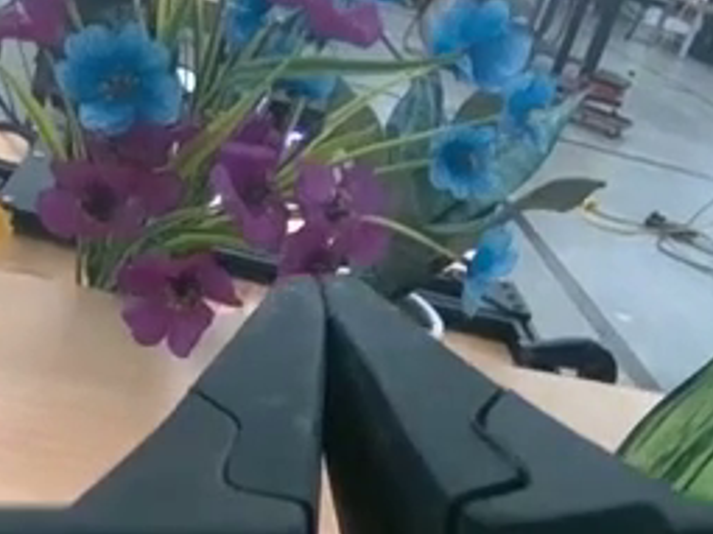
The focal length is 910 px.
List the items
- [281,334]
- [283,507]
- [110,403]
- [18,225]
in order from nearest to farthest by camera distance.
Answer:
1. [283,507]
2. [281,334]
3. [110,403]
4. [18,225]

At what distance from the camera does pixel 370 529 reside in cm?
8.9

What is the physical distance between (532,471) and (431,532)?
10 mm

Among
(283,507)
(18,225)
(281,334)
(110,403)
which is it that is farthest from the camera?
(18,225)

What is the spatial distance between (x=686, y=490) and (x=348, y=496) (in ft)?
0.756

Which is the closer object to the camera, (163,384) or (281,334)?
(281,334)

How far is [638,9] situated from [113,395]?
172.28 inches

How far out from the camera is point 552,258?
3345mm

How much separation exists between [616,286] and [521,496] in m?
3.334

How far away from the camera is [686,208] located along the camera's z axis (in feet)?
12.937

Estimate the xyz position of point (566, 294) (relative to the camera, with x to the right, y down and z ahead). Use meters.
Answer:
(0.666, 0.081, 3.071)

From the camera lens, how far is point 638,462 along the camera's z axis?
1.022 feet

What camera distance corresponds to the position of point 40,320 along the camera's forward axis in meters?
0.321

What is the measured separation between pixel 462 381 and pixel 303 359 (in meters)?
0.015

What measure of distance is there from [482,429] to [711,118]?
452.4 cm

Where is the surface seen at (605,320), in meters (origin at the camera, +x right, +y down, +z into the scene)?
(0.762, 0.156, 2.979)

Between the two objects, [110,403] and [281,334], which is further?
[110,403]

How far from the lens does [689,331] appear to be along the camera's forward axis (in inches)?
122.28

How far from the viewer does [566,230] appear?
145.41 inches

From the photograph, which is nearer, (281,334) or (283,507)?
(283,507)

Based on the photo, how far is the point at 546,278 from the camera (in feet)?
10.342

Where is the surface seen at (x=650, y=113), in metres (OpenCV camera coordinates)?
(1.315, -0.705, 4.258)

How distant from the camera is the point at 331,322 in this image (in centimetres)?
9.8
